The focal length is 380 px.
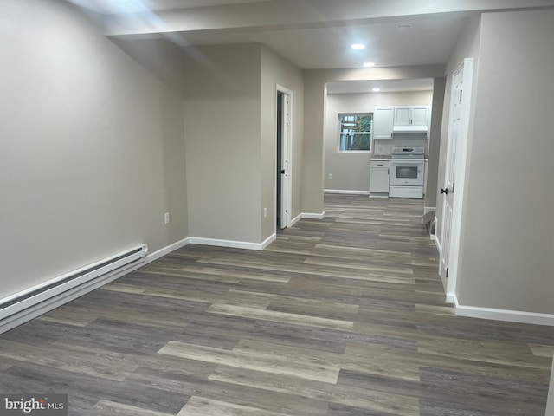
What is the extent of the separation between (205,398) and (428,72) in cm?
576

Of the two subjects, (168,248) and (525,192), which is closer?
(525,192)

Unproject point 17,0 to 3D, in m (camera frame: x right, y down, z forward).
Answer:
(-1.83, -1.46, 2.71)

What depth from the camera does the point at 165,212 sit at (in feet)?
14.9

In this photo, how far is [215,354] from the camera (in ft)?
8.19

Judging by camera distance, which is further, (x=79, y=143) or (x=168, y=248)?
(x=168, y=248)

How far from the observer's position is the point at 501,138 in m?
2.79

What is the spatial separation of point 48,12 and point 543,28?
3.61 m

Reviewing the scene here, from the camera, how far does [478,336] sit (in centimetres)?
274

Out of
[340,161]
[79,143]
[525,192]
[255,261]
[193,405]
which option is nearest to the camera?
[193,405]

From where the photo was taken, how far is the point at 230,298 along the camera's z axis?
3375mm

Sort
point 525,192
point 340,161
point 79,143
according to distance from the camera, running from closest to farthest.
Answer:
point 525,192, point 79,143, point 340,161

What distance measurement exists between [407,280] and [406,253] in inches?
38.4

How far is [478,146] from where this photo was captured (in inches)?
112

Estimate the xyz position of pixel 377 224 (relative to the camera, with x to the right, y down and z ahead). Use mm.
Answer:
(1698, 270, 6465)

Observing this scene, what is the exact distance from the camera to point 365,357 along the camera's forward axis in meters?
2.47

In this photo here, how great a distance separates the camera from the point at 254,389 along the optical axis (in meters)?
2.14

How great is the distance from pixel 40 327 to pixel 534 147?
3825mm

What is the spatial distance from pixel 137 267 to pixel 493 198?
135 inches

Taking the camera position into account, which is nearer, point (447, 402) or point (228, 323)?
point (447, 402)

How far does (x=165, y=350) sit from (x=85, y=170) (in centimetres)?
180

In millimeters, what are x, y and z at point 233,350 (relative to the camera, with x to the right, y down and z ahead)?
(-289, 942, 2539)

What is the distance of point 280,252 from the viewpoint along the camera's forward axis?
15.6 ft
